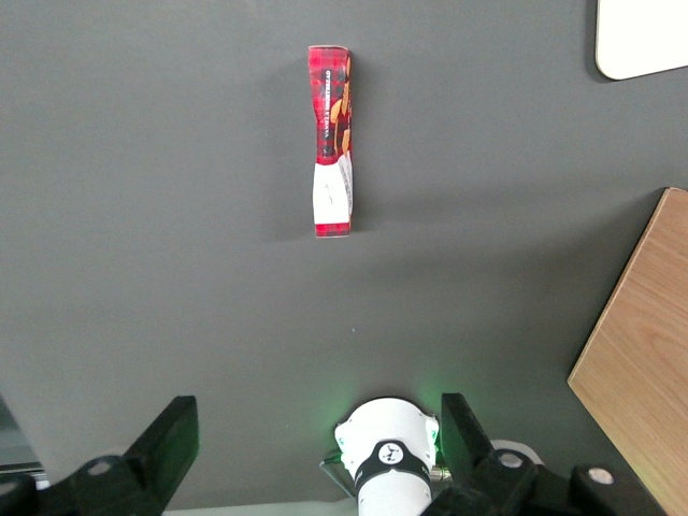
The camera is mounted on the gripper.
> The spot at pixel (284,254) — depth? Tell me briefly.
Close to 61.9 centimeters.
> The spot at pixel (421,419) — depth? Tell me briefly.
Close to 75.9 centimeters.
> The spot at pixel (541,432) — depth? Tell me briefly.
Close to 77.3 centimeters.
> The spot at pixel (541,337) — depth? Tell me briefly.
Close to 68.7 centimeters.
> The spot at pixel (586,118) — depth? Tell me briefly.
Close to 54.5 centimeters.
> The spot at pixel (123,62) — depth? Tell me briefly.
Close to 51.4 centimeters.
